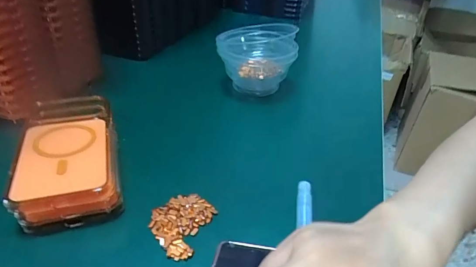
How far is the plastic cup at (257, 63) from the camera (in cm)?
48.8
